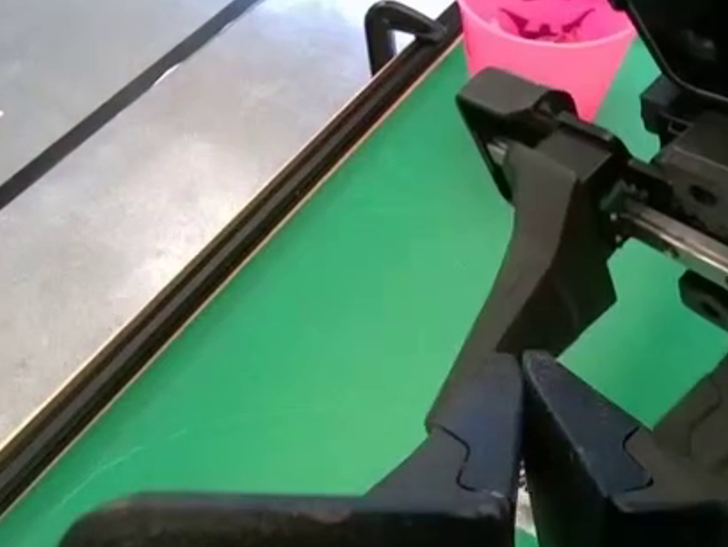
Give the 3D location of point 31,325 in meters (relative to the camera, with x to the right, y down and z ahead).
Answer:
(-0.771, 0.123, 1.463)

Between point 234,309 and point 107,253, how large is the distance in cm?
123.9

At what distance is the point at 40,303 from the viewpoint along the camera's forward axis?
1.493 meters

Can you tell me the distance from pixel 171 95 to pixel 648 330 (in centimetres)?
172.5

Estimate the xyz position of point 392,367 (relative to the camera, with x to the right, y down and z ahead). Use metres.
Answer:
(0.020, 0.064, 0.393)

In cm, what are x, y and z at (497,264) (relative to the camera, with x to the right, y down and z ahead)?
(10.1, -0.7, 42.4)

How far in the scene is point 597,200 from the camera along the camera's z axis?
147mm

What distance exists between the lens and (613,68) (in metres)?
0.412

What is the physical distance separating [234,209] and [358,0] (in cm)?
90.6

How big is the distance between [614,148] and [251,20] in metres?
2.034

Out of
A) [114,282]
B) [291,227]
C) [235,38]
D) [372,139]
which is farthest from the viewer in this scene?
[235,38]

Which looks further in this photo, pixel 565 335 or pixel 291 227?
pixel 291 227

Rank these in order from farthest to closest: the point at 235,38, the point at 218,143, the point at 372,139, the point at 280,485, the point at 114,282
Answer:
the point at 235,38 > the point at 218,143 > the point at 114,282 > the point at 372,139 > the point at 280,485

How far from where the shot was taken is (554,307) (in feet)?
0.498

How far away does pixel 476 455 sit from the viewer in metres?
0.066

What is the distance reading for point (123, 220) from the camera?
62.81 inches

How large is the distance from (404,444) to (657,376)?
0.175m

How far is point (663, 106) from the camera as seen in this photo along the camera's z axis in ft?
0.451

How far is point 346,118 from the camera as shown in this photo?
19.61 inches

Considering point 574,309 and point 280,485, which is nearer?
point 574,309

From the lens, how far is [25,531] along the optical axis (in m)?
0.371

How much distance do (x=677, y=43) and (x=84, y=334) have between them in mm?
1505

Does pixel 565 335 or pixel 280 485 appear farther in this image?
pixel 280 485
